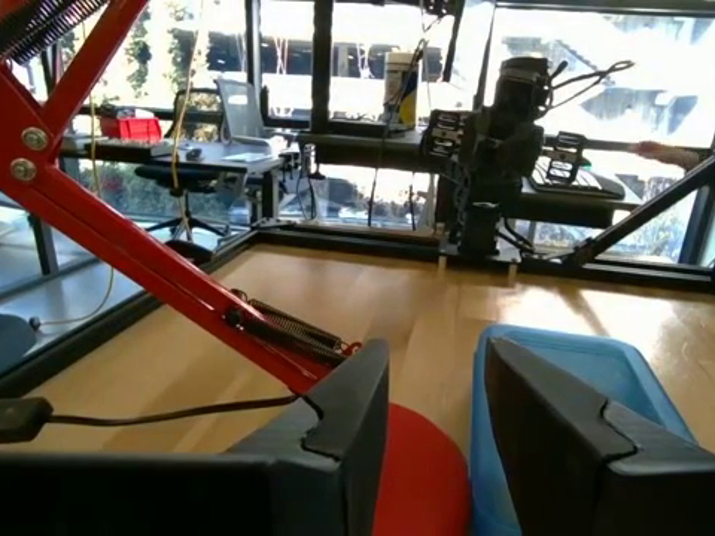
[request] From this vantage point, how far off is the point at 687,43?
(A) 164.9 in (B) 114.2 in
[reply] (B) 114.2 in
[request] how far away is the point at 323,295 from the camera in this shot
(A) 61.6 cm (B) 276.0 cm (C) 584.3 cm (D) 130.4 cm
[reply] (A) 61.6 cm
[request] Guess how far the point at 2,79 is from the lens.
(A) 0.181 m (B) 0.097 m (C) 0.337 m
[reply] (A) 0.181 m
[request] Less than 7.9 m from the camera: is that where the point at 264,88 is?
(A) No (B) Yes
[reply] (B) Yes
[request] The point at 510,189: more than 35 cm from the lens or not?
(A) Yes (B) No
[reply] (A) Yes
